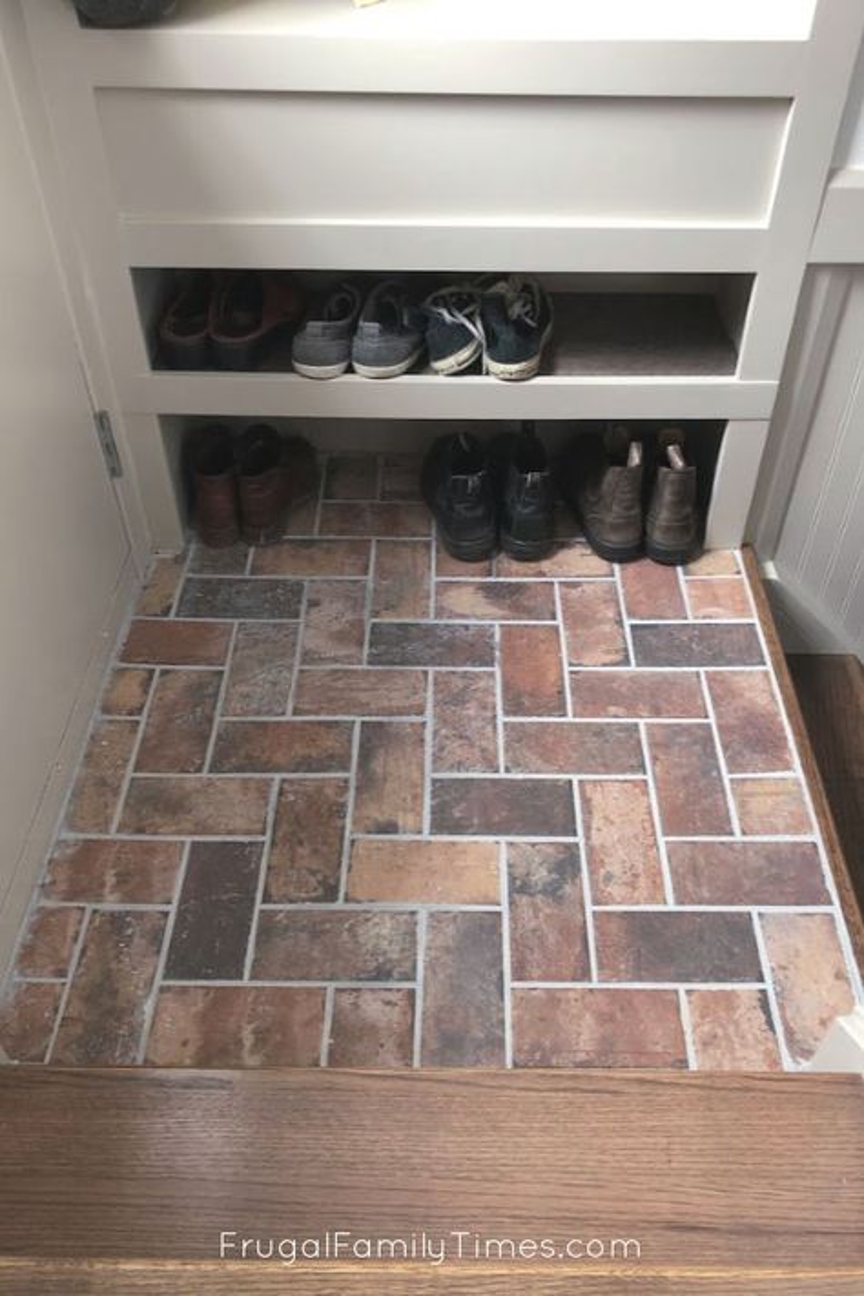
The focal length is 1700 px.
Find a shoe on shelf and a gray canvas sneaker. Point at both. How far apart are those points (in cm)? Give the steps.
Shoe on shelf: at (524, 494), depth: about 275.7 cm
Gray canvas sneaker: at (387, 332), depth: about 262.3 cm
Gap in the image plane: about 32.3 cm
Depth gap = 275.7 - 262.3 = 13.4 cm
Distance = sqrt(gap in the image plane^2 + depth gap^2) = sqrt(32.3^2 + 13.4^2) = 35.0 cm
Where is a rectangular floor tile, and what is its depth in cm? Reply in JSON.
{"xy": [237, 1027], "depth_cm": 223.5}
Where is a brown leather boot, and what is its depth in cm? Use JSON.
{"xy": [673, 505], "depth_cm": 273.3}
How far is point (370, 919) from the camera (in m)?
2.335
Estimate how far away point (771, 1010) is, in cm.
224.7
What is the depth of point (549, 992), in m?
2.265
